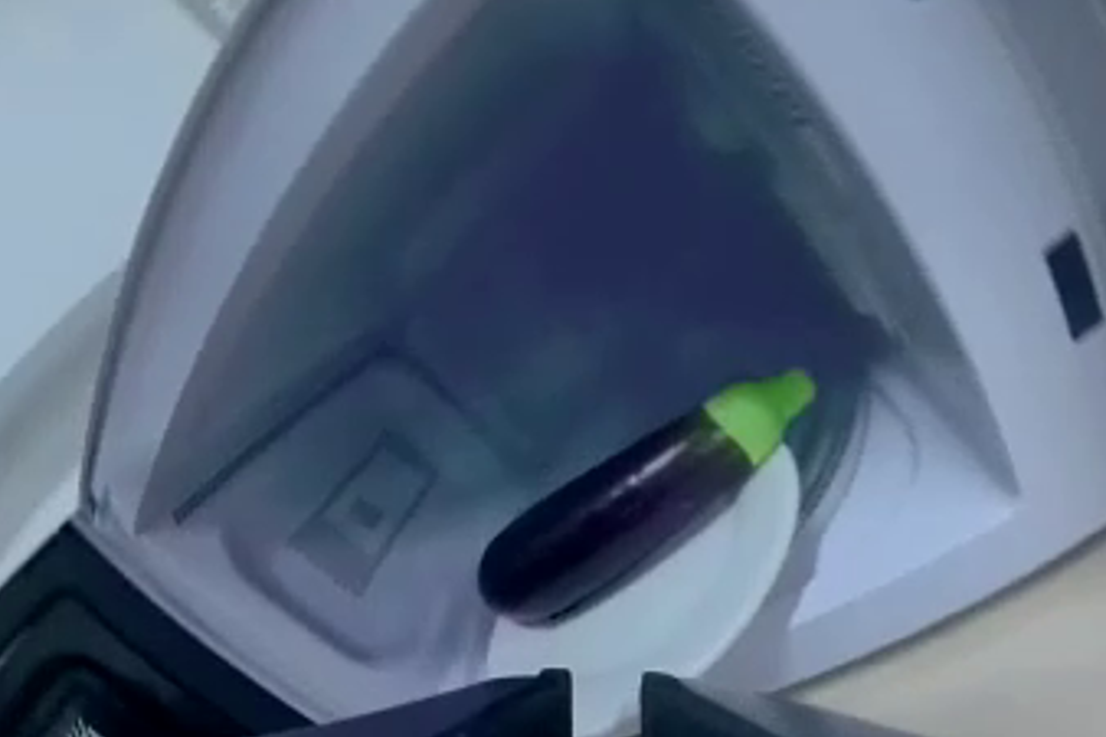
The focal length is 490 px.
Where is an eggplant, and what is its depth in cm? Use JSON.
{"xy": [649, 496], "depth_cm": 20.0}
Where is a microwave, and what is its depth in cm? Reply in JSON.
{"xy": [868, 8], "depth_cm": 6.3}
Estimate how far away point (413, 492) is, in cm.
35.2
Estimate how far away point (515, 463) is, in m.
0.425
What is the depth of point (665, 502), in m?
0.199
